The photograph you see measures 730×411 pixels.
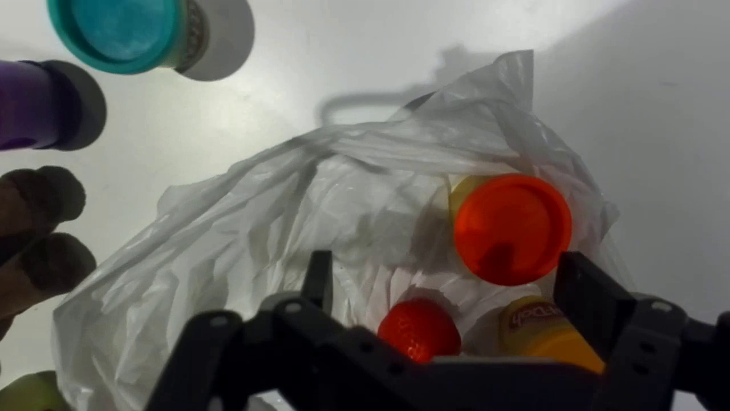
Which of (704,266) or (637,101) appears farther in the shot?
(704,266)

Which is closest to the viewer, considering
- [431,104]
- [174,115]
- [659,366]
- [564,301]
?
[659,366]

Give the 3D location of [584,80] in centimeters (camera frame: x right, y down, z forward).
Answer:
(11.6, -6.8, 22.3)

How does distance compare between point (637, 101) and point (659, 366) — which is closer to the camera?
point (659, 366)

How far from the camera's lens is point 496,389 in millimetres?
87

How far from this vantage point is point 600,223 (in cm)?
18.7

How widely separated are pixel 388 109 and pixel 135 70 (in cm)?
12.0

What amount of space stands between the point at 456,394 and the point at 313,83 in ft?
0.604

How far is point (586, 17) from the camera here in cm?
21.5

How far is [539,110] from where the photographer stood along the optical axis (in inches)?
8.94

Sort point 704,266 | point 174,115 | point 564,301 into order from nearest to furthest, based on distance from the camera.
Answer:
point 564,301 → point 174,115 → point 704,266

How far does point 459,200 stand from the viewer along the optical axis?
0.680 feet

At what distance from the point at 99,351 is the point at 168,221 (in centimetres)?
7.7

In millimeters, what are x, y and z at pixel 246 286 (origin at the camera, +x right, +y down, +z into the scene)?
(-67, 44, 233)

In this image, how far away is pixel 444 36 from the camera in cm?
21.8

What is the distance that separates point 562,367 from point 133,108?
234 millimetres

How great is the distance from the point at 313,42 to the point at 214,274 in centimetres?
13.2

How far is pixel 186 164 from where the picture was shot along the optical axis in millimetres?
234

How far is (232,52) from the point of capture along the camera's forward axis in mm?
220

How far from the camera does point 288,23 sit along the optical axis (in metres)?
0.216

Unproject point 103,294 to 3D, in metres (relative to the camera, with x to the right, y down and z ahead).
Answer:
(-0.129, 0.042, 0.204)

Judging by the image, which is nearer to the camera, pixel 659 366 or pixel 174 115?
pixel 659 366

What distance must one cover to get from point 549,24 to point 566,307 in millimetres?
148
